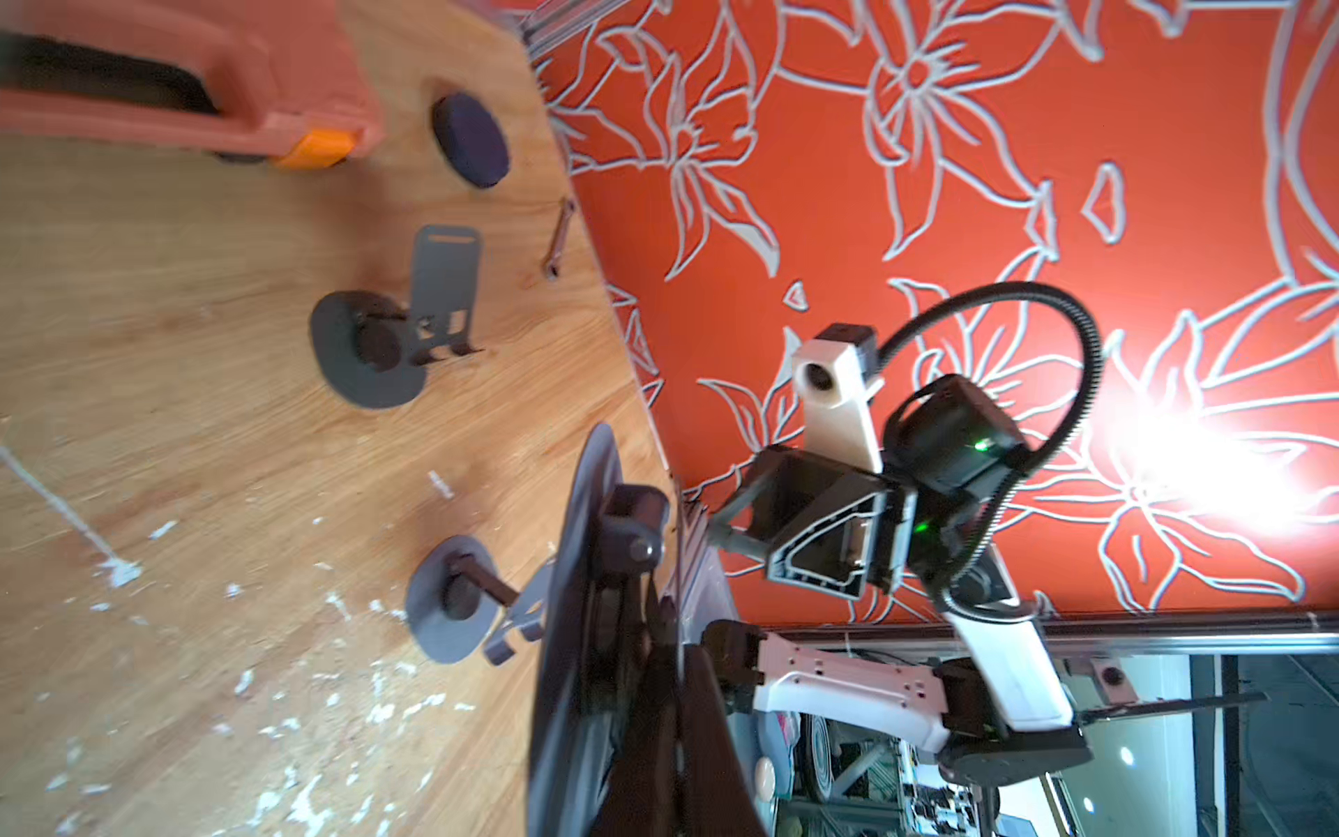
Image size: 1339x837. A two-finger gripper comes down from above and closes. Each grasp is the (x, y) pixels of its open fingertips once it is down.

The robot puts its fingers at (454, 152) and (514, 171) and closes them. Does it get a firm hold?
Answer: No

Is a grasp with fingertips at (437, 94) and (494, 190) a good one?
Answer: Yes

